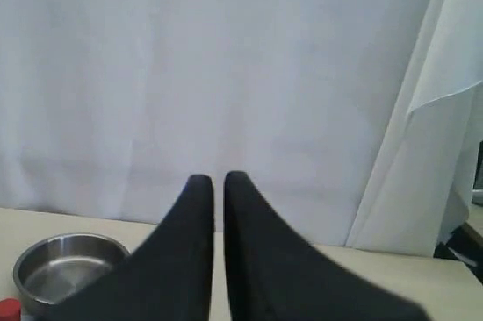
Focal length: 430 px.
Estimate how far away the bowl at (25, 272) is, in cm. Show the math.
Actual size ≈ 17.5 cm
Edge pixels: (18, 291), (107, 236)
Size in the image = √((107 − 18)² + (291 − 236)²) = 105 px
Depth = focal length × actual size / size in the image = 430 × 17.5 / 105 = 71.7 cm
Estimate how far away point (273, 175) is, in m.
0.87
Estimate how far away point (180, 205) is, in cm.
9.6
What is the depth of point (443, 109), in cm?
79.6
